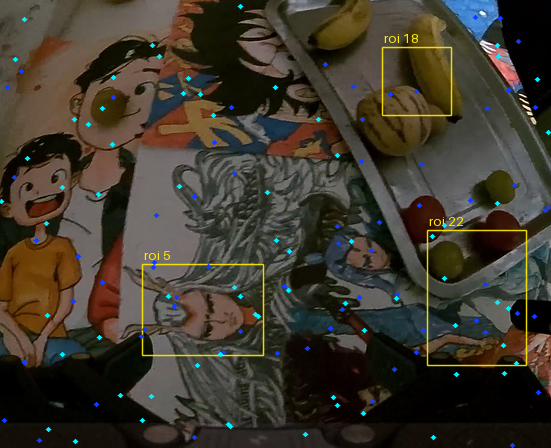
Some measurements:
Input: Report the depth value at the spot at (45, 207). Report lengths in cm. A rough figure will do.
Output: Approximately 21 centimetres.
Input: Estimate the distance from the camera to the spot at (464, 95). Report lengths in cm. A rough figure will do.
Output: Approximately 27 centimetres.
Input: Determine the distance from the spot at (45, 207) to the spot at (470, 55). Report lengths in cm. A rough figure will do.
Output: Approximately 41 centimetres.
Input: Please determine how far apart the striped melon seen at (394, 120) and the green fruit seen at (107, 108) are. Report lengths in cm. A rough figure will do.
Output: Approximately 20 centimetres.
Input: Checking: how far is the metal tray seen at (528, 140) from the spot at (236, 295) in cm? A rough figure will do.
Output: Approximately 30 centimetres.
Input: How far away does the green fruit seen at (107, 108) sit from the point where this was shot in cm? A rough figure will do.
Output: Approximately 22 centimetres.
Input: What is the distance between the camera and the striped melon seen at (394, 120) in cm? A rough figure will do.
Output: Approximately 20 centimetres.
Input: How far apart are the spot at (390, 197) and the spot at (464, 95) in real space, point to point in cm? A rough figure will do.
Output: Approximately 15 centimetres.
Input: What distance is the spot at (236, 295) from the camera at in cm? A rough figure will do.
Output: Approximately 20 centimetres.
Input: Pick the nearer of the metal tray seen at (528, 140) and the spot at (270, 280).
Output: The spot at (270, 280).
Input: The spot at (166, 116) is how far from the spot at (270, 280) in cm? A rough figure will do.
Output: Approximately 14 centimetres.
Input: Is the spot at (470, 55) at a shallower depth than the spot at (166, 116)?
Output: No.
